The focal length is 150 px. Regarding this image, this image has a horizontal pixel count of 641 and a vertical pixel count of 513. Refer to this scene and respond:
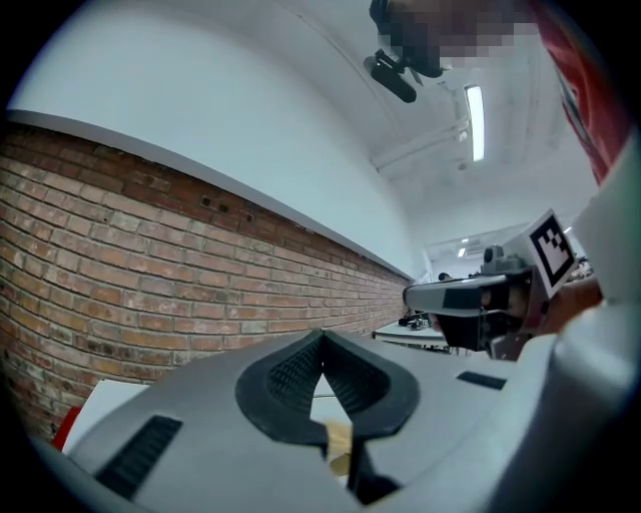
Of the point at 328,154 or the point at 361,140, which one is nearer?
the point at 328,154

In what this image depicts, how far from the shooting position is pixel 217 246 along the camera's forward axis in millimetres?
536

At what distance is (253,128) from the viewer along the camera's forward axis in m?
0.565

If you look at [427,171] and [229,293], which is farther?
[427,171]

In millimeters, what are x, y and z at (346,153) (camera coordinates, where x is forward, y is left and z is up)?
(1279, -242, 987)

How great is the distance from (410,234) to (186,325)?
3.546 m

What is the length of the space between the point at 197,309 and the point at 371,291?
1.384 m

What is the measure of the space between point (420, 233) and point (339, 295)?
2.888 metres

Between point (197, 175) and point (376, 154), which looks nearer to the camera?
point (197, 175)

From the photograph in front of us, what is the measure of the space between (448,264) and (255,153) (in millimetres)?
5228

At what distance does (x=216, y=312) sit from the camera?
487 millimetres

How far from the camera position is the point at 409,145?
4.950 feet

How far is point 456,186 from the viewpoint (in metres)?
2.428

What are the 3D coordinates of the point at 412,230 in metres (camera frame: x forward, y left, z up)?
(3.071, -2.041, 0.578)

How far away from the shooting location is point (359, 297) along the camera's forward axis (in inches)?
49.30

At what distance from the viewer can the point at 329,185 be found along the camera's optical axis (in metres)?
0.945

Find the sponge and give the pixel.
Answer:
(340, 443)

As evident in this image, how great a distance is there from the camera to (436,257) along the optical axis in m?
4.003
